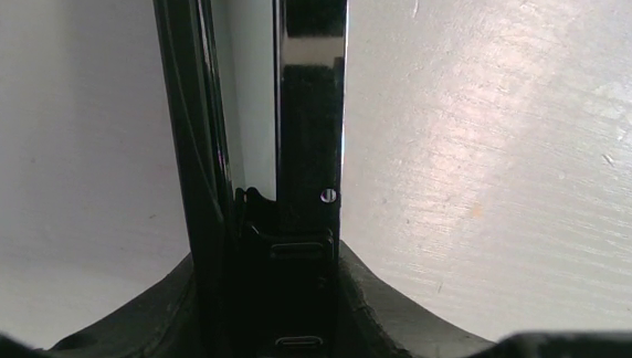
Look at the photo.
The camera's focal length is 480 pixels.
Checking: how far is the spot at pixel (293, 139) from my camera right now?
Depth: 10.0 cm.
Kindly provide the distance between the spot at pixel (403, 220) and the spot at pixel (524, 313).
I get 6.3 cm.
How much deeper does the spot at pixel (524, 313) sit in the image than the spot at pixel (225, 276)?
7.2 cm behind.
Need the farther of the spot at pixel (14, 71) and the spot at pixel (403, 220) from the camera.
The spot at pixel (403, 220) is further away.
